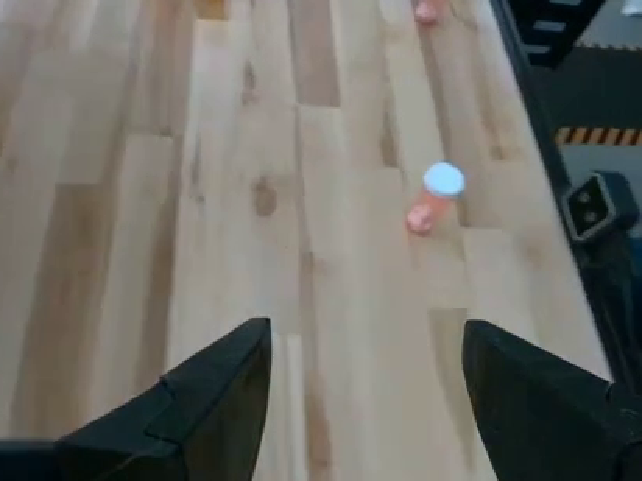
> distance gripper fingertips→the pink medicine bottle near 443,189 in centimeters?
26.1
